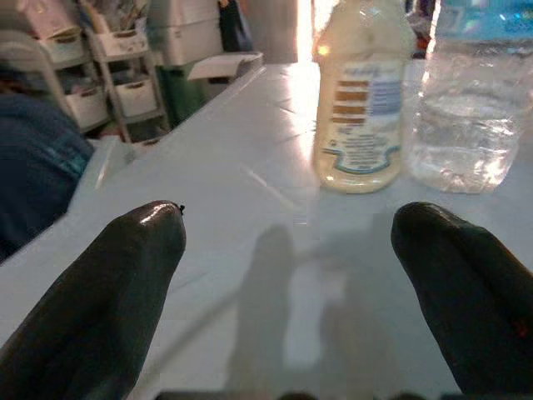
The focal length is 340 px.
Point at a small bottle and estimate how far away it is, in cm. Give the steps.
Location: (365, 46)
Edges: (320, 95), (401, 97)
Span in the image = √((401 − 320)² + (97 − 95)²) = 81 px
Real span ≈ 4.8 cm
Distance from the camera = focal length × real span / span in the image = 340 × 4.8 / 81 = 20.1 cm
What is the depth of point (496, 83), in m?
0.189
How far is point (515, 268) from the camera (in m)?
0.065
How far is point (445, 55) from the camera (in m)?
0.196
